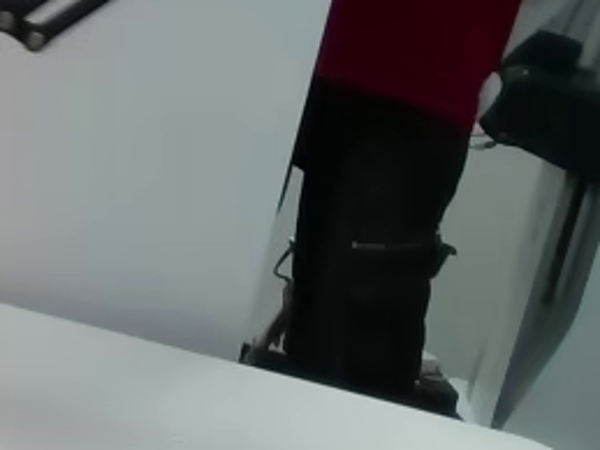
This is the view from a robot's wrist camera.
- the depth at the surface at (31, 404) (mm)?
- 690 millimetres.
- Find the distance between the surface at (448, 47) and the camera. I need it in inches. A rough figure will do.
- 61 inches.
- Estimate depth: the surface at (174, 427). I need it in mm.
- 706 millimetres.
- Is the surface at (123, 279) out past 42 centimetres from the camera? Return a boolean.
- True
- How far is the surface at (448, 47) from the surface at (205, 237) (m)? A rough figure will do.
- 0.77 metres.
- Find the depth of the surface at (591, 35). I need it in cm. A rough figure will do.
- 202 centimetres.
